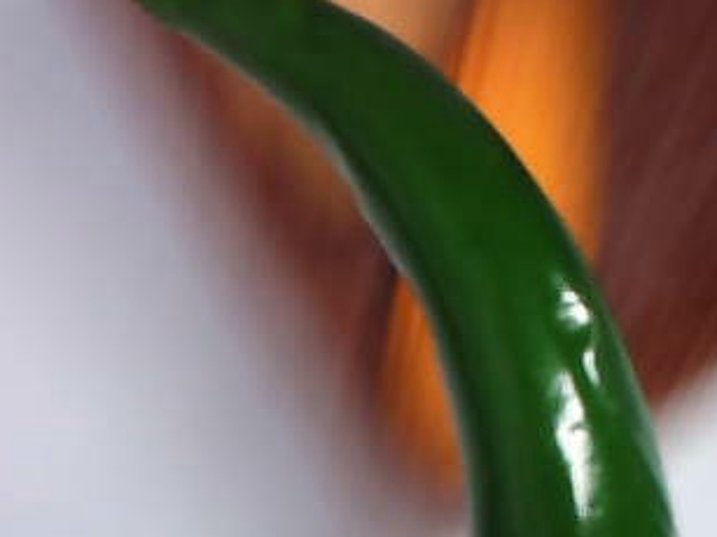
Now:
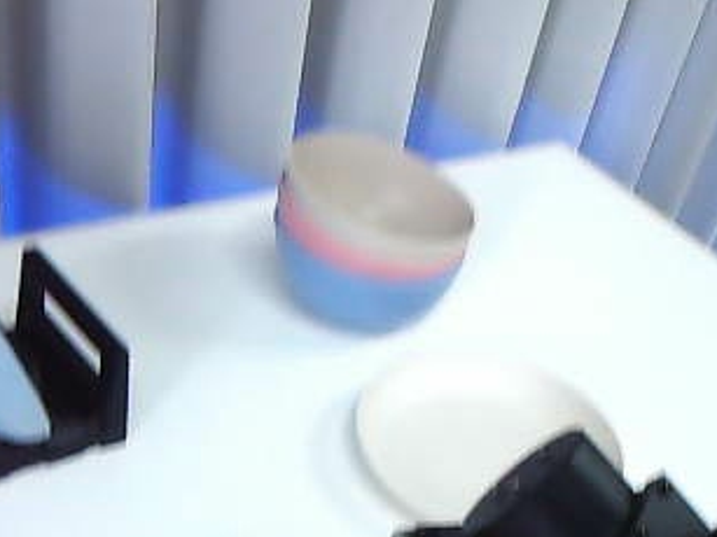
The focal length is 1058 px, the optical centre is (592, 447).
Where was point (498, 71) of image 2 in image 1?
out of view
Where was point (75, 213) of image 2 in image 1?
out of view
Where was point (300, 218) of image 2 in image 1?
out of view
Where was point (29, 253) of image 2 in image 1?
out of view
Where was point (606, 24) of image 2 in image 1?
out of view
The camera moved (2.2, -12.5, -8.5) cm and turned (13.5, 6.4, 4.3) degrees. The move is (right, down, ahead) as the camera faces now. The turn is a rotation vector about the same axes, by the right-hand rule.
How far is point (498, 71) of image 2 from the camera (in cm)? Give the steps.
Match in image 1: out of view, so can't triangulate
Depth ~ 107.7 cm
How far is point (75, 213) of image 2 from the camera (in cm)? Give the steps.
Match in image 1: out of view, so can't triangulate
Depth ~ 85.5 cm
